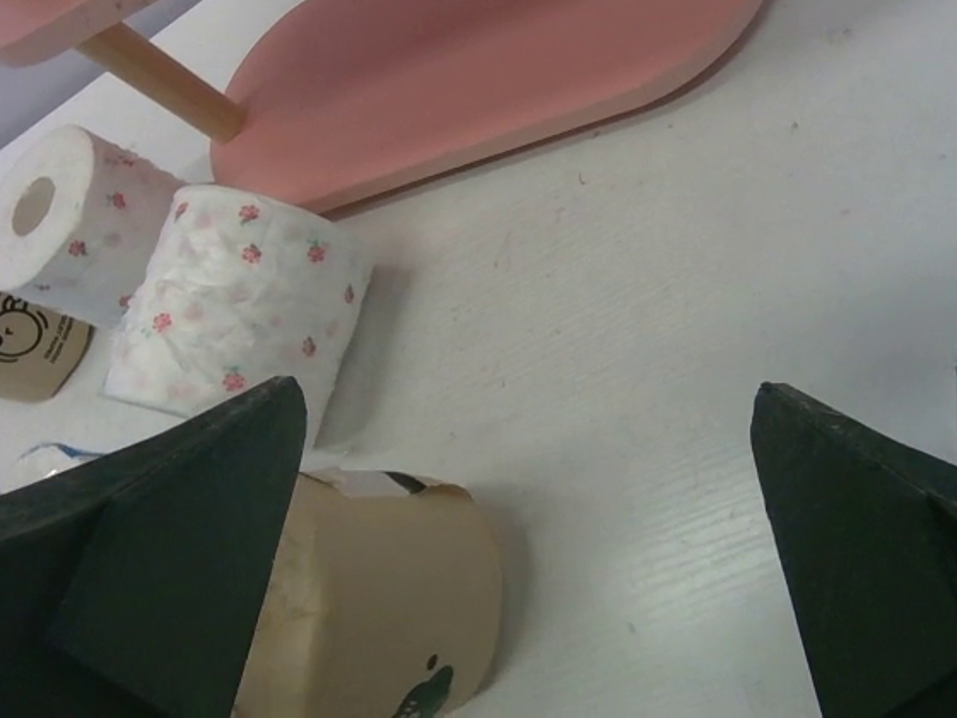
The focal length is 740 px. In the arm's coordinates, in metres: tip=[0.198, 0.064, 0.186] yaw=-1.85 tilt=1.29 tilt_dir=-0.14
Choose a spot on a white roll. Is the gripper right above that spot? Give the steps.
White roll: at (81, 200)
Spot straight below the gripper: (735, 503)
Error right in the image ≈ -0.327 m
Error up in the image ≈ 0.173 m
Image right, in the arm's axes = (cos(yaw), sin(yaw)) = (cos(-1.85), sin(-1.85)) = (-0.276, -0.961)
Image up, in the arm's axes = (-sin(yaw), cos(yaw)) = (0.961, -0.276)
Move = error right × image right + error up × image up = -0.327 × (-0.276, -0.961) + 0.173 × (0.961, -0.276) = (0.257, 0.266) m
Target = tip + move = (0.198, 0.064) + (0.257, 0.266) = (0.455, 0.330) m
Distance to move = √(0.257² + 0.266²) = 0.370 m
Lined up (within 0.02 m)? 0.370 ≥ 0.02, so no
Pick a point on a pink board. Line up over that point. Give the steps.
Pink board: at (549, 16)
Spot straight below the gripper: (735, 503)
Error right in the image ≈ -0.072 m
Error up in the image ≈ 0.269 m
Image right, in the arm's axes = (cos(yaw), sin(yaw)) = (cos(-1.85), sin(-1.85)) = (-0.276, -0.961)
Image up, in the arm's axes = (-sin(yaw), cos(yaw)) = (0.961, -0.276)
Move = error right × image right + error up × image up = -0.072 × (-0.276, -0.961) + 0.269 × (0.961, -0.276) = (0.278, -0.005) m
Target = tip + move = (0.198, 0.064) + (0.278, -0.005) = (0.476, 0.059) m
Distance to move = √(0.278² + (-0.005)²) = 0.278 m
Lined up already (within 0.02 m)? 0.278 ≥ 0.02, so no
